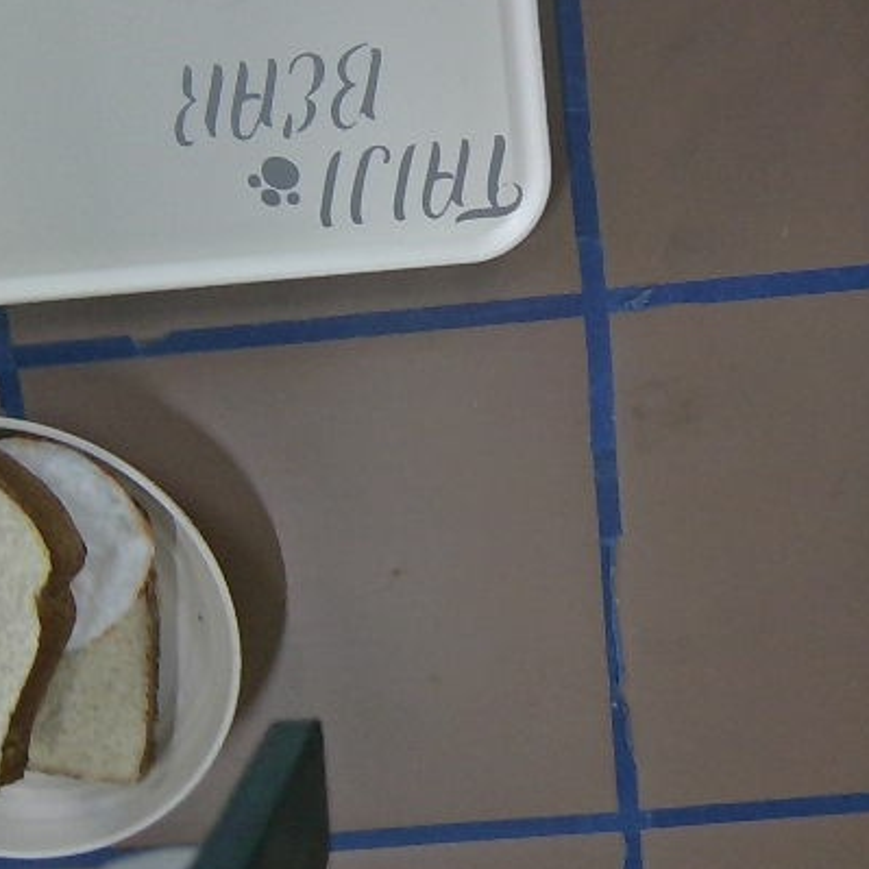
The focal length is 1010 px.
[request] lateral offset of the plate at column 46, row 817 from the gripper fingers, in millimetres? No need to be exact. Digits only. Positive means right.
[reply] -241
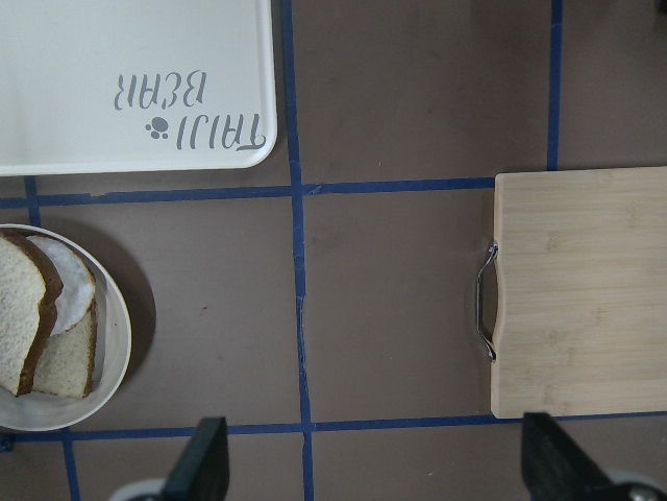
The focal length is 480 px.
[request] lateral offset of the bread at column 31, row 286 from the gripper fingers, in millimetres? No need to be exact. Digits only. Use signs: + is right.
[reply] -273
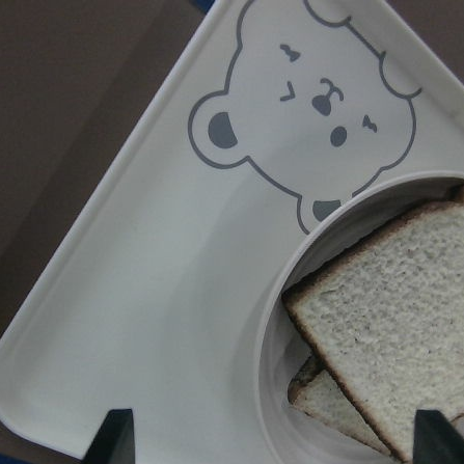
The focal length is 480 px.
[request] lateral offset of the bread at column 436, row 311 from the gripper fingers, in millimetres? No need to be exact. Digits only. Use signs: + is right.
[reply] 92
